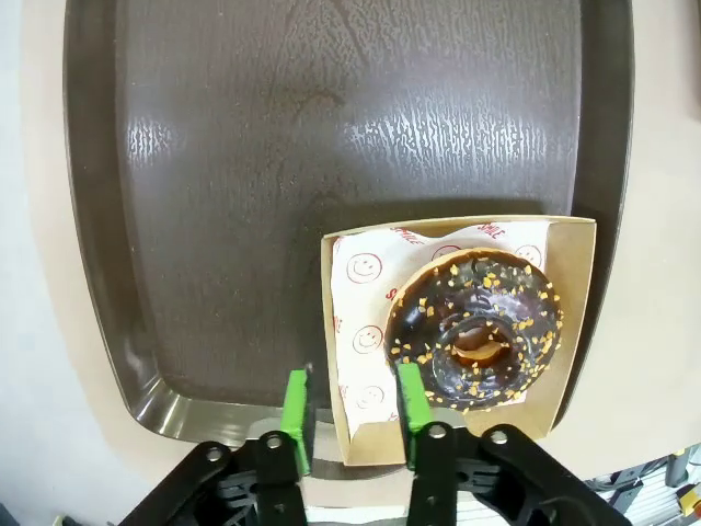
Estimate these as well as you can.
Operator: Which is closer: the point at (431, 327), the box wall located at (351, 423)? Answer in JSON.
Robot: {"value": "point at (431, 327)"}
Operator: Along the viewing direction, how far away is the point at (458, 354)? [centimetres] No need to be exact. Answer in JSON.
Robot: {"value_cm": 19}
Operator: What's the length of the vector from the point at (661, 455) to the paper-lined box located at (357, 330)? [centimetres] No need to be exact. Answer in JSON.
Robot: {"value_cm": 38}
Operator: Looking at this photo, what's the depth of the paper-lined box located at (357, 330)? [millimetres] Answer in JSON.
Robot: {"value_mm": 189}
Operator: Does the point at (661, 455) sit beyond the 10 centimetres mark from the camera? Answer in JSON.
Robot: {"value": true}
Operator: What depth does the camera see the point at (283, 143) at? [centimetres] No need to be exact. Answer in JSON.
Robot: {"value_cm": 19}
